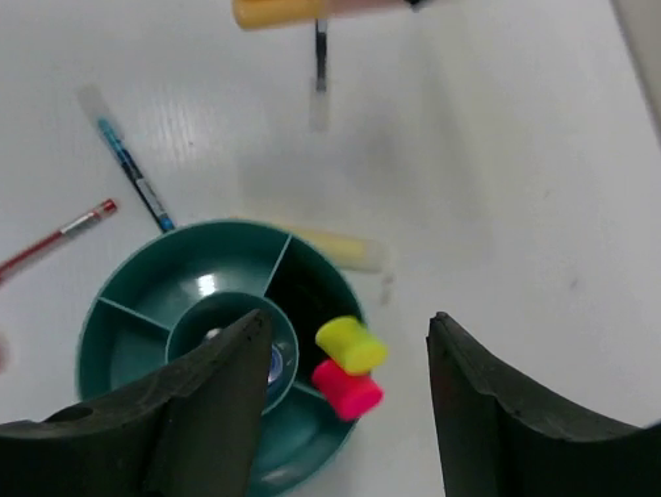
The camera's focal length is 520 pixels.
Between the spot at (188, 23) and the teal bowl located at (134, 341), the distance is twenty-six centimetres.
The range from the camera to the spot at (317, 54) is forty-three centimetres.
The teal bowl located at (134, 341) sits thirty centimetres from the camera.
Measured in 3D, the distance from the spot at (422, 468) to the spot at (317, 54) is thirty-three centimetres.
